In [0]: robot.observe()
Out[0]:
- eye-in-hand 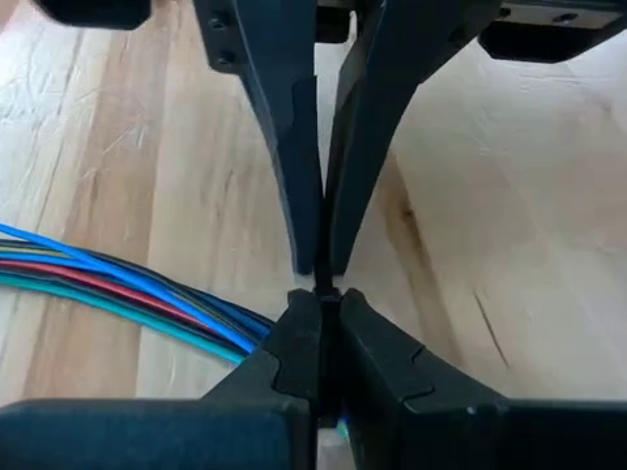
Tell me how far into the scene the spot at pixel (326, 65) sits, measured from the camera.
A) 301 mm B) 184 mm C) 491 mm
B
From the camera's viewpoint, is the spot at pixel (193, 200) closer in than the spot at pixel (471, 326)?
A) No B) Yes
A
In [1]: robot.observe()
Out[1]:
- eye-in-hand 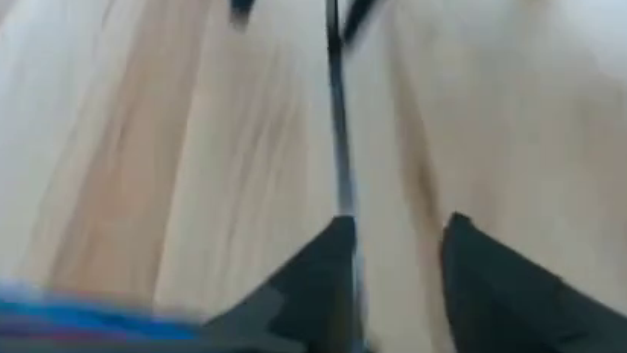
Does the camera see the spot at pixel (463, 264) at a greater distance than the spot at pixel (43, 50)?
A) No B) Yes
A
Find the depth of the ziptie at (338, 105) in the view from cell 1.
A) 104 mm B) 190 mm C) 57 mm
B
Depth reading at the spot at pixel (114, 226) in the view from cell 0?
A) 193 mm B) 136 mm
B
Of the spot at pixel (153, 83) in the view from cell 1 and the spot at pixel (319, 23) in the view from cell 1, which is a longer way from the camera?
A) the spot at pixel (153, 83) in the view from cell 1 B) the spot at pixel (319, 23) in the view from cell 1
B
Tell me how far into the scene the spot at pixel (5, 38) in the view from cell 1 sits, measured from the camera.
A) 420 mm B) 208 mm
B
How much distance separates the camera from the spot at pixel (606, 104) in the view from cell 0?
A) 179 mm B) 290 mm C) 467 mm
A
